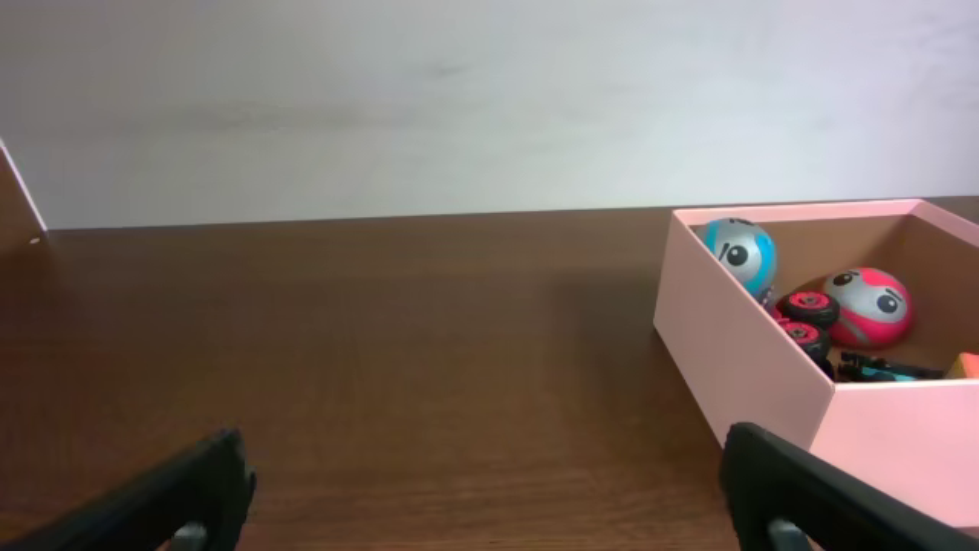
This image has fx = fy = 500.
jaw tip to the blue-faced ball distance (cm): 28
